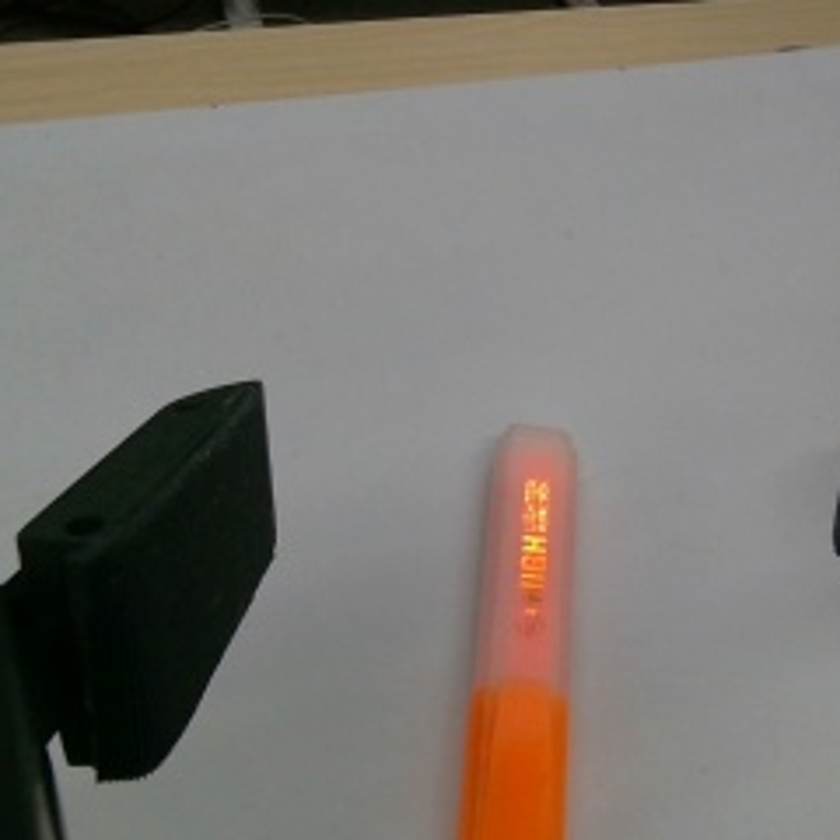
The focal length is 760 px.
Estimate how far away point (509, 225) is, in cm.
30.7
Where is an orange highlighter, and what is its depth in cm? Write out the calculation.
Pixel: (519, 691)
Edges: (479, 632), (567, 635)
Size in pixels = sqrt((567 - 479)^2 + (635 - 632)^2) = 88 px
True size ≈ 2.3 cm
Distance = focal length * true size / size in pixels = 760 * 2.3 / 88 = 19.9 cm
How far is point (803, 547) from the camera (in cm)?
23.7
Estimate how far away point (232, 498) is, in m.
0.09
